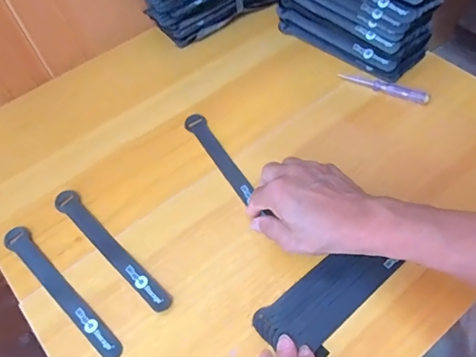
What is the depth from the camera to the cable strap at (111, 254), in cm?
44.6
